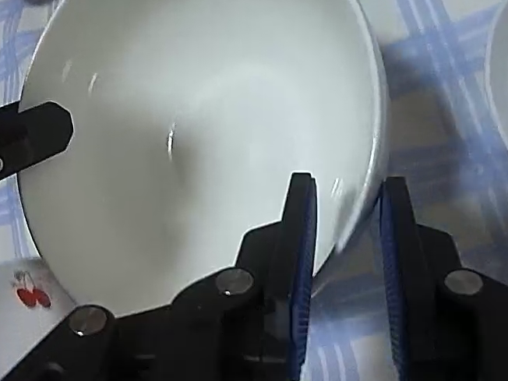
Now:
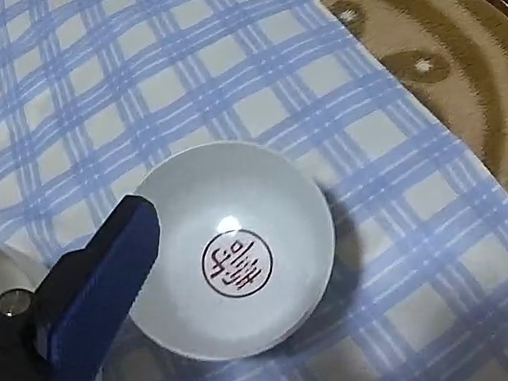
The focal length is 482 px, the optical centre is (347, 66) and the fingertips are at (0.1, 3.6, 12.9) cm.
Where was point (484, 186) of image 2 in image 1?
out of view
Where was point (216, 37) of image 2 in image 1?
out of view
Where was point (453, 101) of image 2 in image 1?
out of view
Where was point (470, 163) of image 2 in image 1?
out of view
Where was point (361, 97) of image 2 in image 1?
out of view
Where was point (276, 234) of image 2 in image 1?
out of view
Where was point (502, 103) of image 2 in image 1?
out of view
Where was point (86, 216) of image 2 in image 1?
[393, 8]
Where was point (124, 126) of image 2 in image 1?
out of view
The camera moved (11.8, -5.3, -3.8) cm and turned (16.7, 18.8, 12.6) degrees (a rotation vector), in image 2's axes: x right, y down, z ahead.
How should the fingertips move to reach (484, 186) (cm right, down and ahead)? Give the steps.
Match in image 1: out of view, so can't triangulate
Depth by eye ≈ 28.2 cm
Right of the camera ≈ 8.4 cm
Down from the camera ≈ 7.4 cm
From the fingertips = (right, down, depth) − fingertips = (8.4, 7.4, 28.2) − (0.1, 3.6, 12.9) = (8.3, 3.8, 15.3) cm
Would closing now pinch that exact spot? no
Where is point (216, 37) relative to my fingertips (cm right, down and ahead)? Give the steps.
Match in image 1: out of view, so can't triangulate
Depth by eye ≈ 35.5 cm
Right of the camera ≈ -9.9 cm
Down from the camera ≈ -2.2 cm
From the fingertips = (right, down, depth) − fingertips = (-9.9, -2.2, 35.5) − (0.1, 3.6, 12.9) = (-10.0, -5.8, 22.6) cm
Would closing now pinch that exact spot? no
